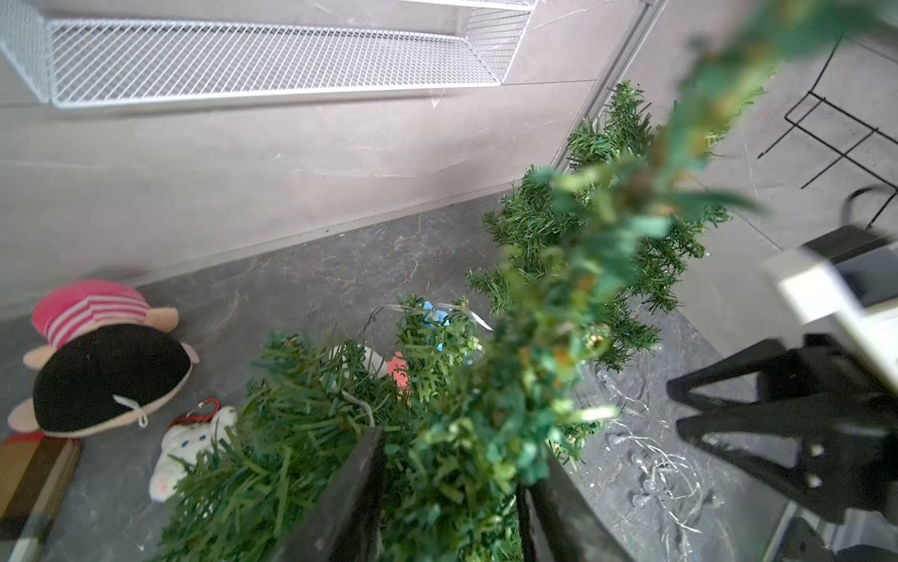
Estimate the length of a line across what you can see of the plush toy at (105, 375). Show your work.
True size: about 15.7 cm
Opposite edges: (92, 433), (127, 287)
Size in pixels = sqrt((127 - 92)^2 + (433 - 287)^2) = 150 px
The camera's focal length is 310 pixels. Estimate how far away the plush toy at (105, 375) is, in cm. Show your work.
Depth = focal length * true size / size in pixels = 310 * 15.7 / 150 = 32.4 cm
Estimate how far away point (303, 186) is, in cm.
50.8
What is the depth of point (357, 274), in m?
0.533
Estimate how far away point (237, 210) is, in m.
0.479
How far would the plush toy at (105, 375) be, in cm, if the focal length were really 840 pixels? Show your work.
Depth = focal length * true size / size in pixels = 840 * 15.7 / 150 = 87.9 cm
